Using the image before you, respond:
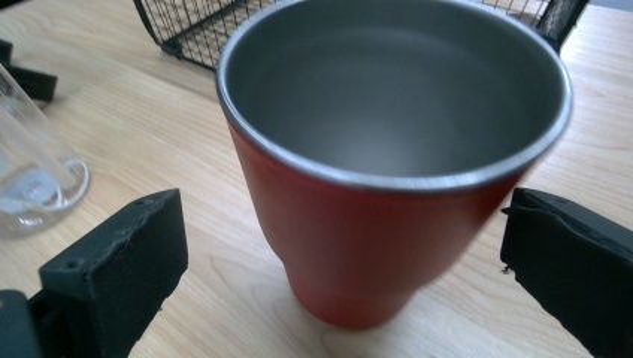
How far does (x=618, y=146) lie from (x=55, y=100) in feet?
1.513

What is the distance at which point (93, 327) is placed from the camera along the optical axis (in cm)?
5.5

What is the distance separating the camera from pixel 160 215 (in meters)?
0.073

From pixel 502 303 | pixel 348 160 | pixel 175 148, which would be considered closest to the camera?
pixel 348 160

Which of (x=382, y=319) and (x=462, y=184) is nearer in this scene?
(x=462, y=184)

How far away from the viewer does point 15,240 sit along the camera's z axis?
0.657 ft

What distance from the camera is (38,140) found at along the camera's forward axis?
0.197m

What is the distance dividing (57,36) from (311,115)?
0.387 metres

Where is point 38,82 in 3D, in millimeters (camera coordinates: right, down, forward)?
(-225, -78, 261)

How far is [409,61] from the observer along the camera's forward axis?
128 millimetres

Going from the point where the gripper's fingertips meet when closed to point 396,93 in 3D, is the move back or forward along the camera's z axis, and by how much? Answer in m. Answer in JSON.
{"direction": "forward", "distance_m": 0.023}

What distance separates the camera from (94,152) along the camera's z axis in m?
0.246

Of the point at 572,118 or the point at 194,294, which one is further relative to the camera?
the point at 572,118

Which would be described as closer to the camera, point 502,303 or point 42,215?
point 502,303

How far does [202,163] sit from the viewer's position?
0.775 feet

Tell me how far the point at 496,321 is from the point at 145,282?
0.555 ft

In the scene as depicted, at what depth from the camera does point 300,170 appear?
0.069 meters

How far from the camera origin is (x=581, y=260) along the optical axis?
0.208 feet

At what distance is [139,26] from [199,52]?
10.6 cm

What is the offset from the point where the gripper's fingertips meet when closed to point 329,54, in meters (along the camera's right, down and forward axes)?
(-0.004, -0.056, 0.016)

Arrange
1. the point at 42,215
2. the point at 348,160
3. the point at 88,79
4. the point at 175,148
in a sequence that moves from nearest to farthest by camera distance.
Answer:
the point at 348,160 → the point at 42,215 → the point at 175,148 → the point at 88,79

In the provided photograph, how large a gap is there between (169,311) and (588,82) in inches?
14.75

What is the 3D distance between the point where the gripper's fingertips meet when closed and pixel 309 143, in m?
0.036

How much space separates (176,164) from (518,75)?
214 millimetres

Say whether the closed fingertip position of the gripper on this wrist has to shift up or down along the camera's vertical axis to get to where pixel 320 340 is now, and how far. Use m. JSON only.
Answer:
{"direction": "down", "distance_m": 0.074}

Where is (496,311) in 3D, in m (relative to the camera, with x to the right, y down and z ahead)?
(0.094, 0.069, 0.168)

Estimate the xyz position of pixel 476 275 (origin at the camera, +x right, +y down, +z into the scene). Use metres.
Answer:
(0.090, 0.054, 0.181)
